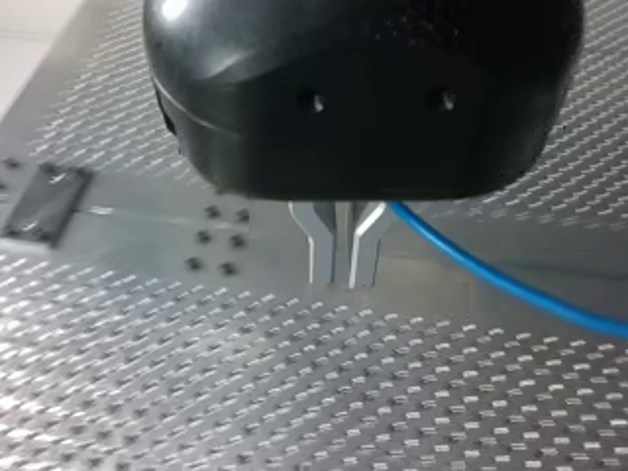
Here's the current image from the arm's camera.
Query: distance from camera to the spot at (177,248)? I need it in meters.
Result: Depth: 0.519 m.
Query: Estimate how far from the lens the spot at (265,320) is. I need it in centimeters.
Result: That's 47.2 cm.
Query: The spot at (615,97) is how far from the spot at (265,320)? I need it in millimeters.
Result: It comes to 447 mm.
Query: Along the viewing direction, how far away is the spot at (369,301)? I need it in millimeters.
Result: 483 mm, roughly.
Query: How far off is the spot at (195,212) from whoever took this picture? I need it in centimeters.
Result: The depth is 54.6 cm.
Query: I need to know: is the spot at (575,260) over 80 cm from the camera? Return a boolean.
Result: False
